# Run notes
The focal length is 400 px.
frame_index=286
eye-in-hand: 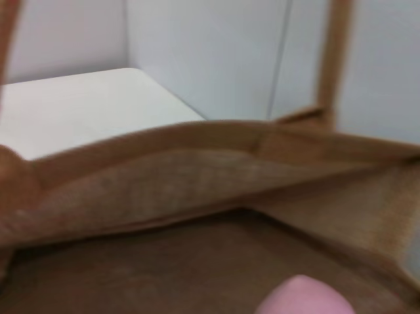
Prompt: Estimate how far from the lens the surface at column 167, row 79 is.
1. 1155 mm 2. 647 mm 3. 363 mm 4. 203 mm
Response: 2. 647 mm

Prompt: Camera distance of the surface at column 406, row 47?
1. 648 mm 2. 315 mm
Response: 2. 315 mm

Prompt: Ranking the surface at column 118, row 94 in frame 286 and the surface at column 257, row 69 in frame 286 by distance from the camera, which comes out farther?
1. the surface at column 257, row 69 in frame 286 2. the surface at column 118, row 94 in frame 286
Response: 2. the surface at column 118, row 94 in frame 286

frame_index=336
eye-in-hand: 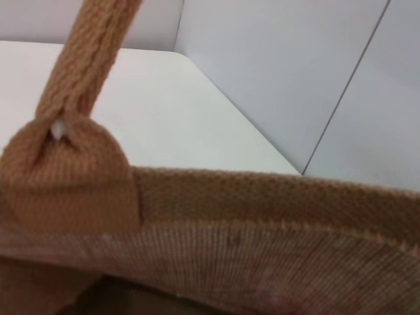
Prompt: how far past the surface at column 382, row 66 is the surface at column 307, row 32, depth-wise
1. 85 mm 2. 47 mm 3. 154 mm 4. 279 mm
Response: 1. 85 mm

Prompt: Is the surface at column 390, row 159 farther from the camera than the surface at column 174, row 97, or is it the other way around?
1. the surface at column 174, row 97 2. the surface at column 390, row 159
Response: 1. the surface at column 174, row 97

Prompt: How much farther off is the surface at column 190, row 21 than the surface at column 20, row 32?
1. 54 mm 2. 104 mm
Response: 2. 104 mm

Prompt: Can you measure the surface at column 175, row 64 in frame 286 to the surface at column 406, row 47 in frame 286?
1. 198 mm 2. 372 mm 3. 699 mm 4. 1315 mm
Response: 2. 372 mm

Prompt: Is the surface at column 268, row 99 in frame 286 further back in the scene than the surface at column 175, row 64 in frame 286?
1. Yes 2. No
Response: 2. No

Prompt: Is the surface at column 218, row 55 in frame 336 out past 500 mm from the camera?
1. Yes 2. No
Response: 1. Yes

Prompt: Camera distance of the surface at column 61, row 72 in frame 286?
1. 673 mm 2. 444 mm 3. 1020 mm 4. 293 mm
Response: 1. 673 mm

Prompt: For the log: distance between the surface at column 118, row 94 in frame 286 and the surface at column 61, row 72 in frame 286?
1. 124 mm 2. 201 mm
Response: 1. 124 mm

